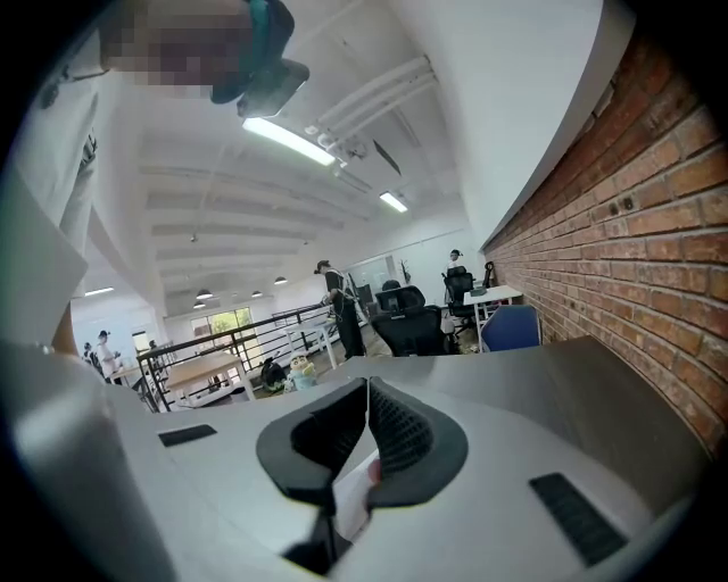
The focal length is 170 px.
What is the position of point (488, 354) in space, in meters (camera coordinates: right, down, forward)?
(0.535, 0.270, 0.644)

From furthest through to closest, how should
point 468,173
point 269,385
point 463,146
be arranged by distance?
1. point 269,385
2. point 468,173
3. point 463,146

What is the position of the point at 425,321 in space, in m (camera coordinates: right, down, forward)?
(0.415, 0.199, 1.168)

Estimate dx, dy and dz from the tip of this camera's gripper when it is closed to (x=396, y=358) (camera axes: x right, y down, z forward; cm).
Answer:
(16.4, 29.9, 77.3)

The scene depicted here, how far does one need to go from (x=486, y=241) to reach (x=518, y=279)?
1.201 metres

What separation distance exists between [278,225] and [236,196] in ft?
6.422

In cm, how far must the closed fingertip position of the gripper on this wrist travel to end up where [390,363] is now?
81.3

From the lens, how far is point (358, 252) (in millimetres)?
5955

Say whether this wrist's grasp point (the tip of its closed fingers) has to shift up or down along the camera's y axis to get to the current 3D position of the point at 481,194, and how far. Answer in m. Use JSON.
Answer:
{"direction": "up", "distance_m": 1.202}

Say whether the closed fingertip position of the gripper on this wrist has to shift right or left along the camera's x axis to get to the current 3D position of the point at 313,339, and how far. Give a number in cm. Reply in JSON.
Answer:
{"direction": "left", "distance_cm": 142.4}

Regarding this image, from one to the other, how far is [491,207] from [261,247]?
659.8 centimetres

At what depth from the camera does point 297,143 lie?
5.201 ft

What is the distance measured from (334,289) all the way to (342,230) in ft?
13.755

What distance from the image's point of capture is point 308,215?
4.838 meters

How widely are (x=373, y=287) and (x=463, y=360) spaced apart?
16.947ft

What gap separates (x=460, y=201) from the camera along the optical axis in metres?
4.388

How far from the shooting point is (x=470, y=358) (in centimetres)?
66.2

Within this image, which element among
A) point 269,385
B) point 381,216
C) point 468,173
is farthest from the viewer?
point 381,216

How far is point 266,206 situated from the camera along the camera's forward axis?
12.260 ft

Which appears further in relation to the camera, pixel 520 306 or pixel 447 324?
pixel 447 324

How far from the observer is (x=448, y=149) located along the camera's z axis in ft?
8.081

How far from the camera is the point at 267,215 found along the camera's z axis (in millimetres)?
3847

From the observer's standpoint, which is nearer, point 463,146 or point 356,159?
point 463,146

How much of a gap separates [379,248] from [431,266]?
5.941ft

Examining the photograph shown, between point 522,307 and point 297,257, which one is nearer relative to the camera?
point 522,307

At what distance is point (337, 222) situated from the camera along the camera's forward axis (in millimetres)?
5823

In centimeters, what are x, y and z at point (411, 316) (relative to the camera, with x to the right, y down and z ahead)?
(31.0, 16.6, 117.9)
